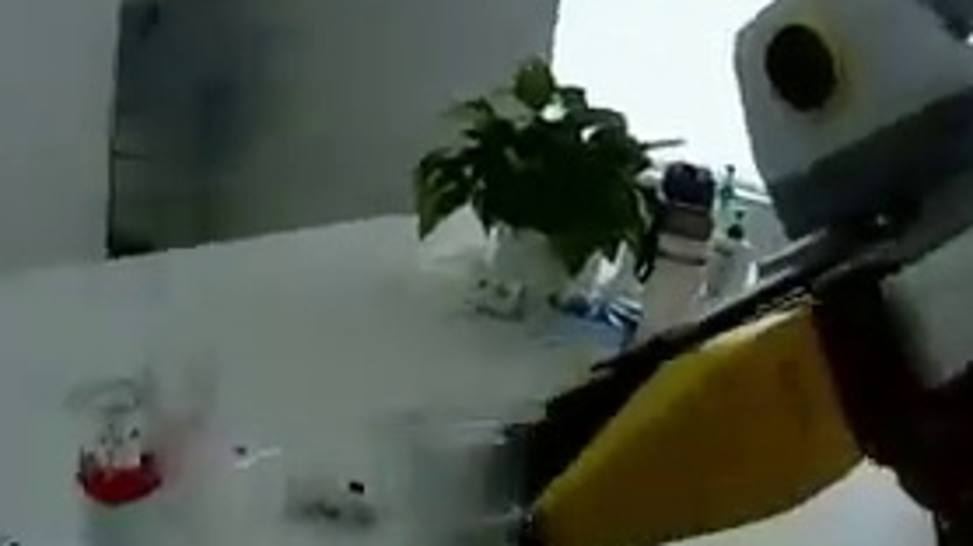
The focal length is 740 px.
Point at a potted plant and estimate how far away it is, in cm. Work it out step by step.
Position in the image: (547, 162)
Endpoints: (494, 261), (601, 109)
Apparent span = √((601 - 494)² + (261 - 109)²) = 186 px
Real span ≈ 28.1 cm
Distance from the camera = focal length × real span / apparent span = 740 × 28.1 / 186 = 111.8 cm
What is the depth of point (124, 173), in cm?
352.1
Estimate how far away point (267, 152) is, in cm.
308.9
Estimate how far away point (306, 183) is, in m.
3.028
